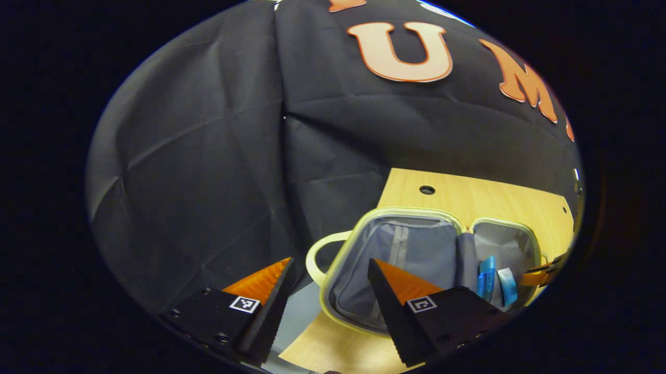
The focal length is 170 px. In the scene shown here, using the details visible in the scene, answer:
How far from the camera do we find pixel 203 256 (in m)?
0.387

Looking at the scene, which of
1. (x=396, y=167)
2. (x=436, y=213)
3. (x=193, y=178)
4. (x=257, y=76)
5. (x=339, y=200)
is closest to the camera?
(x=436, y=213)

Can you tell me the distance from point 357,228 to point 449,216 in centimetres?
20.3

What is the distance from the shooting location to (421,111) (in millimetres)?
420

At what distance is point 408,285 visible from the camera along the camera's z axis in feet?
0.285

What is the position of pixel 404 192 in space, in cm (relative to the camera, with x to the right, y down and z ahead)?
(23.2, 0.8, 50.9)

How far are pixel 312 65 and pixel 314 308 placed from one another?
1.282 metres

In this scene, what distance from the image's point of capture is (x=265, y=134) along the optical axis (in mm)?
523

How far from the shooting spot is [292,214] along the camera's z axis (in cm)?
72.2

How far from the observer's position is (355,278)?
0.789ft

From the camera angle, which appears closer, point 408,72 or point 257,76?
point 408,72

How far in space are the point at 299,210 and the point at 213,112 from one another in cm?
59.2

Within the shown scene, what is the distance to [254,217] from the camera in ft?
1.801

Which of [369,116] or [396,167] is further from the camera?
[396,167]

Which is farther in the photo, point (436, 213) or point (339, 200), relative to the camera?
point (339, 200)

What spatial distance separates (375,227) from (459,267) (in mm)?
202

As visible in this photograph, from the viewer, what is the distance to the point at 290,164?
67.5 cm

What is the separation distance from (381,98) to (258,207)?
600 mm

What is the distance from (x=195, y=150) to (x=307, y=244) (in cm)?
71.7

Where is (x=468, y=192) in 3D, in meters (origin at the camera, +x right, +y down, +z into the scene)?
(0.470, 0.009, 0.437)

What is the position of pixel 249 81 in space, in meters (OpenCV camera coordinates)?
(-0.285, -0.421, 0.399)

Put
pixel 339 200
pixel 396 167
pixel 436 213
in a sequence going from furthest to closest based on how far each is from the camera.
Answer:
1. pixel 339 200
2. pixel 396 167
3. pixel 436 213

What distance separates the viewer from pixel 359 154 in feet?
2.152
